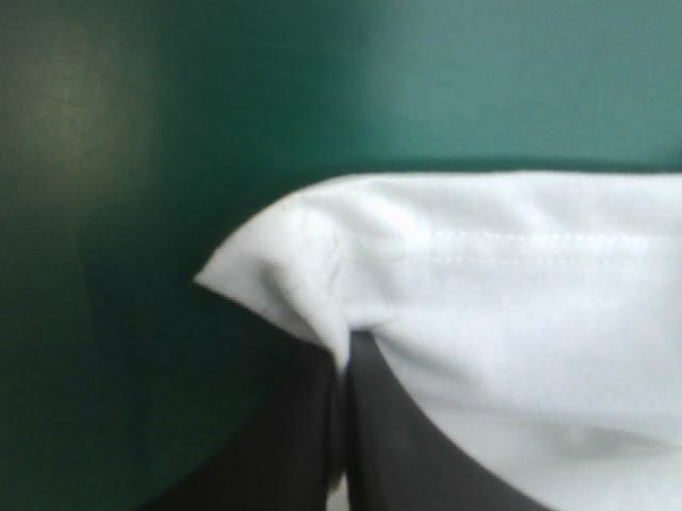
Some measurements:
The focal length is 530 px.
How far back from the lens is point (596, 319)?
0.120 m

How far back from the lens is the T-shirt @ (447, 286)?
0.115 m

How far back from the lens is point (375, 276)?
0.113 m

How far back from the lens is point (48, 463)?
0.126 m

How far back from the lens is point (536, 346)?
0.119 m

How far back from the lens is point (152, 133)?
0.097 m

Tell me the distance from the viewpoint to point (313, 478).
0.066 m

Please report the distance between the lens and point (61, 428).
0.123 m

